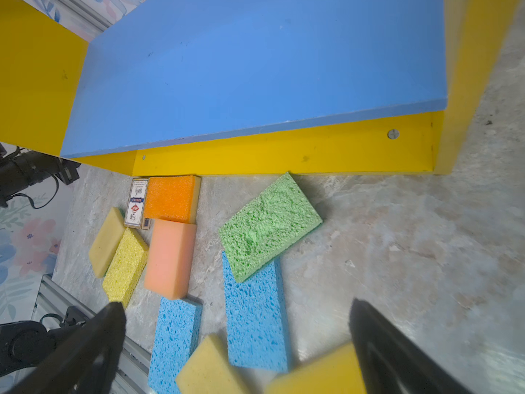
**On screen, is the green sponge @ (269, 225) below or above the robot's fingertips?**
In the photo, the green sponge @ (269, 225) is above the robot's fingertips.

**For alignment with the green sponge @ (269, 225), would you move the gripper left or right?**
The green sponge @ (269, 225)? right.

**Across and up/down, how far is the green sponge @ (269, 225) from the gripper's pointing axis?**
It's 4.0 centimetres right and 8.8 centimetres down in the gripper's frame.

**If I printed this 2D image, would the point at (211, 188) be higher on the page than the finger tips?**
Yes.

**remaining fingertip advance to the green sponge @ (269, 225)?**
Approximately 16.5 centimetres.

